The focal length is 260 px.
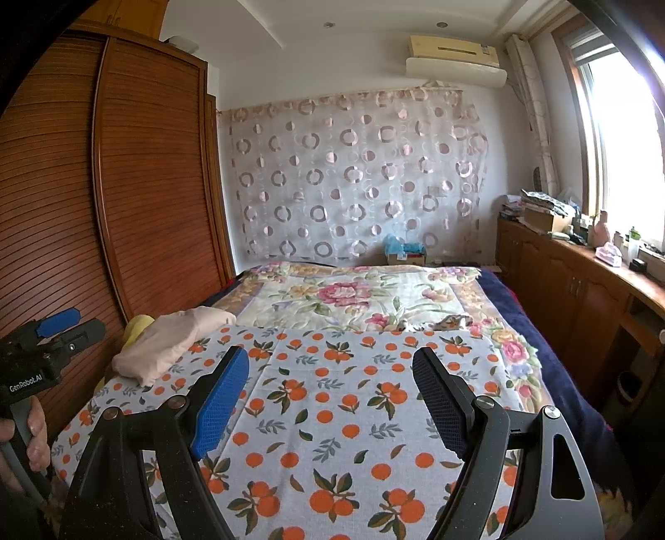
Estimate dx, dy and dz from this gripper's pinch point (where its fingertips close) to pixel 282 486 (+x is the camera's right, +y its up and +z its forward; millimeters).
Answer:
(-54, -175, 72)

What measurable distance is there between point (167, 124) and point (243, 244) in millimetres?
1529

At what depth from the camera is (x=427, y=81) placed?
1.507 metres

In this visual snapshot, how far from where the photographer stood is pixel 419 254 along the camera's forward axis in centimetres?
187.9

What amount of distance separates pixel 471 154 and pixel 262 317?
6.432 feet

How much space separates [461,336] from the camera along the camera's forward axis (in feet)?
1.370

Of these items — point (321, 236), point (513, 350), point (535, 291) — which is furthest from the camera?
point (321, 236)

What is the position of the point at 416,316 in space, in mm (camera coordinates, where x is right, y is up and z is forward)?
(331, -131, 975)

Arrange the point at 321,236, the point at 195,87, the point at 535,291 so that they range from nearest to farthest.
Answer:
the point at 195,87 < the point at 535,291 < the point at 321,236

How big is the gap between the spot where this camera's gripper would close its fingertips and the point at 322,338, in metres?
0.335

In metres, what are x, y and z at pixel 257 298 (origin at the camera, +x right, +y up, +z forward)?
(-0.355, -0.071, 1.179)

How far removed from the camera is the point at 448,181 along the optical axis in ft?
5.911

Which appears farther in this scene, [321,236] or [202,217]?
[321,236]

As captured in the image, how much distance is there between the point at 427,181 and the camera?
1.847 meters

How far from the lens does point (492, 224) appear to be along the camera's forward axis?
6.118ft

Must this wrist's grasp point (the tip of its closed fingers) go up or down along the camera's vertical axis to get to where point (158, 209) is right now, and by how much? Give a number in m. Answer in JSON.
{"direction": "up", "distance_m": 0.353}

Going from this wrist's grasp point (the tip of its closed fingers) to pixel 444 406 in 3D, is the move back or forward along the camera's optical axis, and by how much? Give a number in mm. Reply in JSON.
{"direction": "back", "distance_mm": 48}

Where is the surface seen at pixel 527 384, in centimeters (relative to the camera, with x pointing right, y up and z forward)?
(56.9, -29.6, 54.5)

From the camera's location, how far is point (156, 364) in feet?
1.197

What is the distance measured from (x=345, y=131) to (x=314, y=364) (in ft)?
6.375

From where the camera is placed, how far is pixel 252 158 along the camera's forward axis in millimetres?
1977

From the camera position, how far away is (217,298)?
1217mm

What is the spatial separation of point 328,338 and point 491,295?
98.0cm

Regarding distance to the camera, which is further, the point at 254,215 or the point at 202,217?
the point at 254,215

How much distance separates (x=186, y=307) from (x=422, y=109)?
6.964 ft

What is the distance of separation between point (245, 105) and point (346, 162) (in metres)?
1.094

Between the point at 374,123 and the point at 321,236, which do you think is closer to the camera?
the point at 374,123
